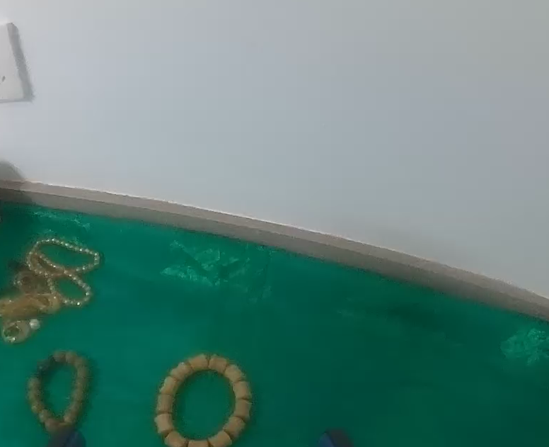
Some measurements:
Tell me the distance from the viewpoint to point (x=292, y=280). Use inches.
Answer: Its depth is about 17.1 inches.
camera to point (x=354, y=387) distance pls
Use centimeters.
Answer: 36.5 centimeters or so.
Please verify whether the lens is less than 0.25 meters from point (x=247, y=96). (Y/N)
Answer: N
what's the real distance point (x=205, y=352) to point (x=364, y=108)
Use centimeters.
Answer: I'd say 25.7 centimeters.
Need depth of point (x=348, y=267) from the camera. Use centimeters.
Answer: 44.0 centimeters from the camera.
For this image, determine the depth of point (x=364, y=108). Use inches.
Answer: I'd estimate 14.2 inches.
